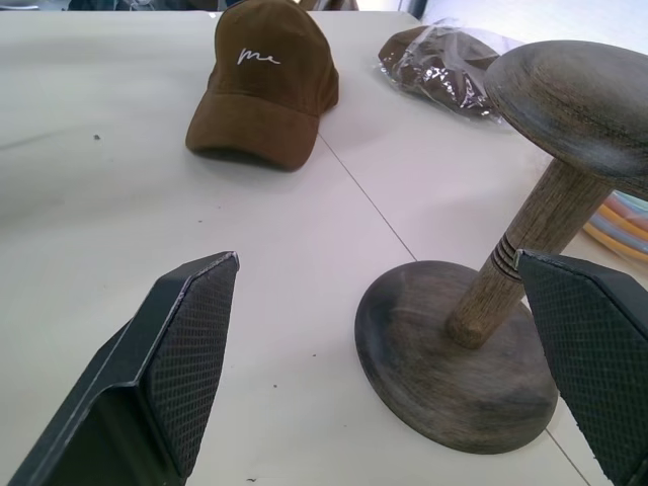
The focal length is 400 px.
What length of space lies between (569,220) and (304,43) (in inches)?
13.89

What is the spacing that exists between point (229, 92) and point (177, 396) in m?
0.40

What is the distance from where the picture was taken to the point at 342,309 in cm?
30.4

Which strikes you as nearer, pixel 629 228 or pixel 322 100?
pixel 629 228

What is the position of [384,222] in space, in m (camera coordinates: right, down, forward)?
(0.064, -0.020, 0.387)

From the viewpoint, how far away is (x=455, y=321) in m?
0.27

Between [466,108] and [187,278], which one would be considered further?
[466,108]

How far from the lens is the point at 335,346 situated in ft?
0.92

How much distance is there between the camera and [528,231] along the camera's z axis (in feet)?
0.67

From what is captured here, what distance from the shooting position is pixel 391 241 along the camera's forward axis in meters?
0.37

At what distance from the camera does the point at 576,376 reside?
0.253 feet

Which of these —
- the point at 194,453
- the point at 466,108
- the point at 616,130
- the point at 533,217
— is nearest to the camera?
the point at 194,453

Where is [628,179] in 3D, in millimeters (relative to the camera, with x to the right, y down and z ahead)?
(109, -22, 139)

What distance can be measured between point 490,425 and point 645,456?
0.699 ft

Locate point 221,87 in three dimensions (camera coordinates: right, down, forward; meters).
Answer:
(-0.102, -0.163, 0.417)

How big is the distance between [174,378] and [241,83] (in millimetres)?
398

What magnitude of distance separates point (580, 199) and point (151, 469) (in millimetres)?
200

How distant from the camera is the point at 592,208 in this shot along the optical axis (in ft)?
0.61

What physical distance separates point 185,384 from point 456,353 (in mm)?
245

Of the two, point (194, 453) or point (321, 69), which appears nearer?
point (194, 453)

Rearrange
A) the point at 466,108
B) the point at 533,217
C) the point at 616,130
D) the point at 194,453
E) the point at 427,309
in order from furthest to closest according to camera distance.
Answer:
the point at 466,108 → the point at 427,309 → the point at 533,217 → the point at 616,130 → the point at 194,453

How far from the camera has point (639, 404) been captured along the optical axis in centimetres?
6.3

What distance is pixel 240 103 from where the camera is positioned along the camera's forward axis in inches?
15.99
